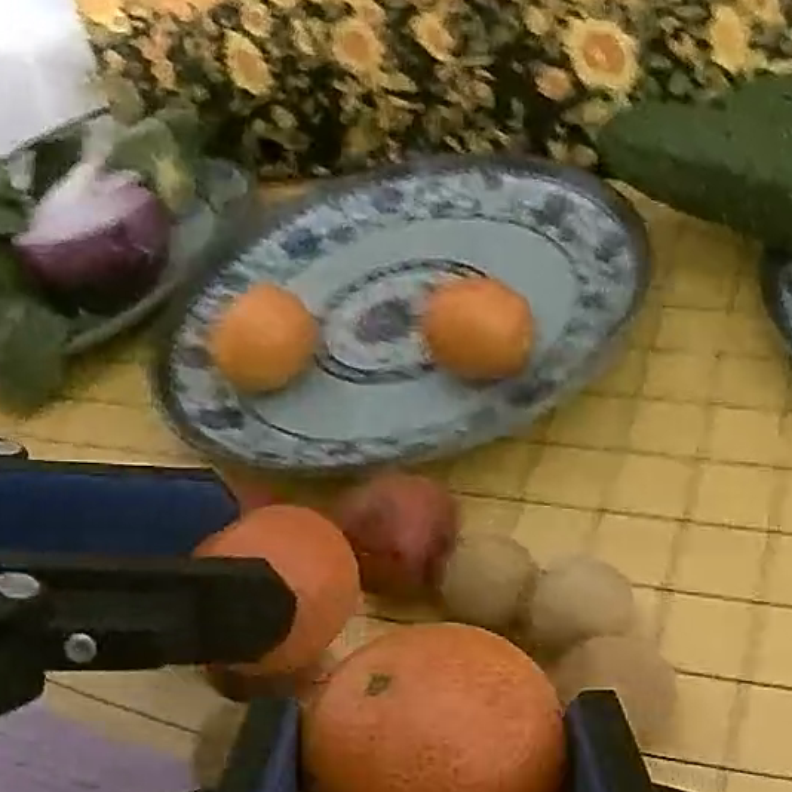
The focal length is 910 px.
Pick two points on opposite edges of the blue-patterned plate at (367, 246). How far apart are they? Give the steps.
True size ≈ 17.3 cm
Opposite edges: (157, 363), (649, 268)
Size in pixels = √((649 - 157)² + (363 - 268)²) = 501 px
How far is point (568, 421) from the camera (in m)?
0.269
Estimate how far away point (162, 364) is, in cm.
30.9
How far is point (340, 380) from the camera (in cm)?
30.0
